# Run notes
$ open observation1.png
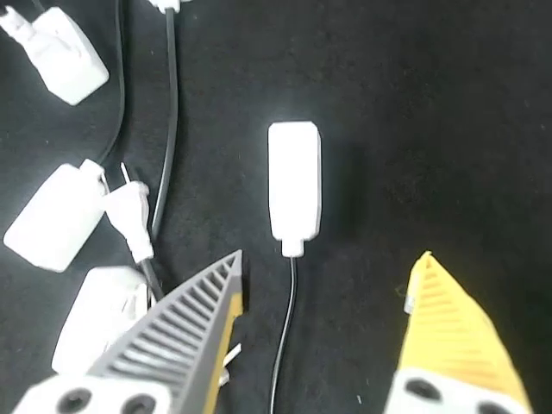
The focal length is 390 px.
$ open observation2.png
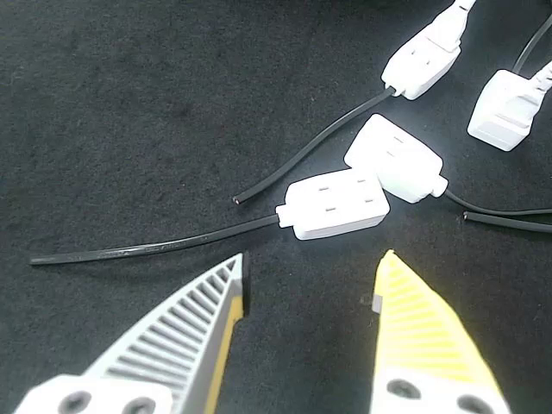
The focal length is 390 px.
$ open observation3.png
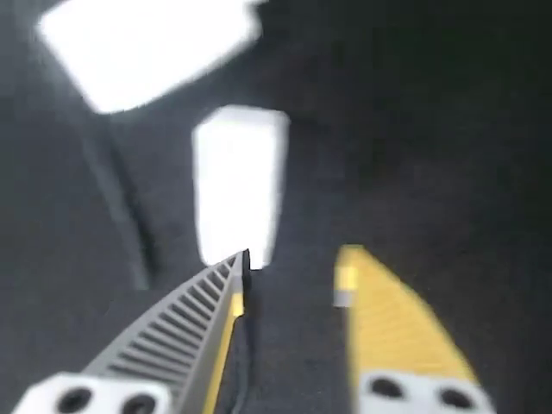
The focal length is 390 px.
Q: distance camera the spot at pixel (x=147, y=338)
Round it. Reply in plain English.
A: Roughly 0.09 m.
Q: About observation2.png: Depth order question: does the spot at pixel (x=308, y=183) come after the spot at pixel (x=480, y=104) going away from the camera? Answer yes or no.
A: No.
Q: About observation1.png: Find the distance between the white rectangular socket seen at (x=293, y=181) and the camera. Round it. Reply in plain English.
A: 0.17 m.
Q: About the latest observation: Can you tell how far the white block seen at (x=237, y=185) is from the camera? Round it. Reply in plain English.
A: That's 0.14 m.
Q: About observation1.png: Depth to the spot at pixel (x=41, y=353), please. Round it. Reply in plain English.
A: Close to 0.21 m.
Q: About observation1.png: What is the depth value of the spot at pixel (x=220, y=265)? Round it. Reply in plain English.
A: It's about 0.12 m away.
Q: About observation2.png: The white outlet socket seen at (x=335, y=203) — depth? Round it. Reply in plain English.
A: Depth: 0.19 m.
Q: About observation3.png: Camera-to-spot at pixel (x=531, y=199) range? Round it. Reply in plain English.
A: Around 0.14 m.
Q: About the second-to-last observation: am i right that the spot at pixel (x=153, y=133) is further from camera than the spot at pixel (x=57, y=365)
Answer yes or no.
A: Yes.
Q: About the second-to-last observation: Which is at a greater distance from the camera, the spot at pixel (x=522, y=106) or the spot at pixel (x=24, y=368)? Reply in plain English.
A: The spot at pixel (x=522, y=106) is the more distant one.
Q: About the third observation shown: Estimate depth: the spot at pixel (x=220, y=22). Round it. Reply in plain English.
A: It's about 0.12 m away.
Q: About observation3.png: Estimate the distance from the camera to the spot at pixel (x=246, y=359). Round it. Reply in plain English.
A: It's roughly 0.18 m from the lens.
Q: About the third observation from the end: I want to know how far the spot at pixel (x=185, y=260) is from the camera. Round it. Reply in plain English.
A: About 0.20 m from the camera.
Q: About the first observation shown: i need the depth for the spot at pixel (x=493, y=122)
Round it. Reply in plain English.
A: 0.18 m.
